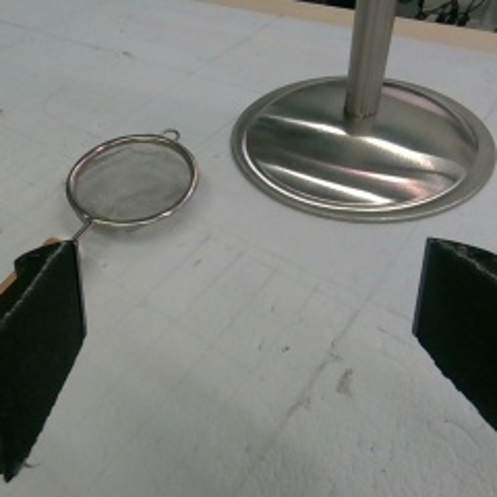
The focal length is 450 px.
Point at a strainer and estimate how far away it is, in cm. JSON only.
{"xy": [131, 181], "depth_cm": 26.2}
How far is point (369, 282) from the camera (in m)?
0.19
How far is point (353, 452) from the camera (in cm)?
14.7
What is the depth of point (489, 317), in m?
0.08
